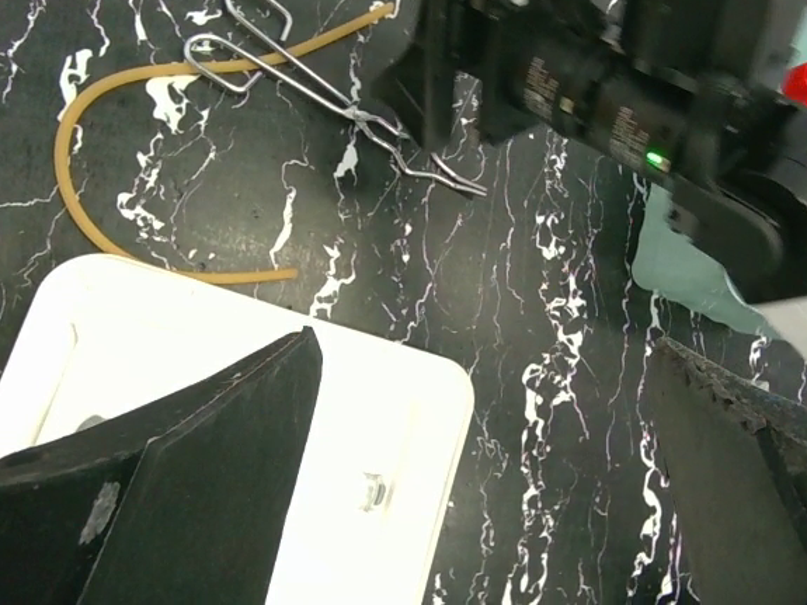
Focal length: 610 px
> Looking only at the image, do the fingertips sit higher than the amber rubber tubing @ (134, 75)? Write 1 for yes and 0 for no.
0.
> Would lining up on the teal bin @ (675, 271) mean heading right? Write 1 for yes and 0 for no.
1
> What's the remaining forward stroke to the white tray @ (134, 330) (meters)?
Roughly 0.132 meters ahead of the tips.
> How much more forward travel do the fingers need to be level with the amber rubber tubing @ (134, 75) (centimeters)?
Around 26.7 centimeters forward.
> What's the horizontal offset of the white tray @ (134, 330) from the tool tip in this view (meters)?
Should be 0.220 meters to the left.
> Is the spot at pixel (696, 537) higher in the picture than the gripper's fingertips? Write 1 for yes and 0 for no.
0.
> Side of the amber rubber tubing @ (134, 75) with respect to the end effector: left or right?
My answer: left.
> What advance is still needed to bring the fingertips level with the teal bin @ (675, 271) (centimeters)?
Roughly 25.2 centimeters ahead of the tips.
